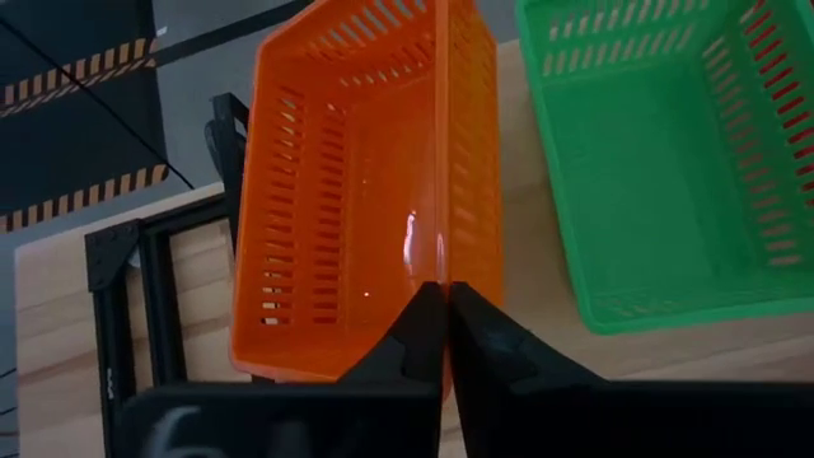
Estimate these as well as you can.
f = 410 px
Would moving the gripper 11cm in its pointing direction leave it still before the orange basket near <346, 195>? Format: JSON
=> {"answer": true}
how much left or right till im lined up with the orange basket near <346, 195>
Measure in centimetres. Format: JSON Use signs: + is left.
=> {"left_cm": 5.0}
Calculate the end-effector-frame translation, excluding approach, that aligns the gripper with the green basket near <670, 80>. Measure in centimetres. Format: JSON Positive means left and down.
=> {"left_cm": -22.5, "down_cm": -5.9}
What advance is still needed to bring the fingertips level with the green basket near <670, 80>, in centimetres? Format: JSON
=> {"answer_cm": 29.9}
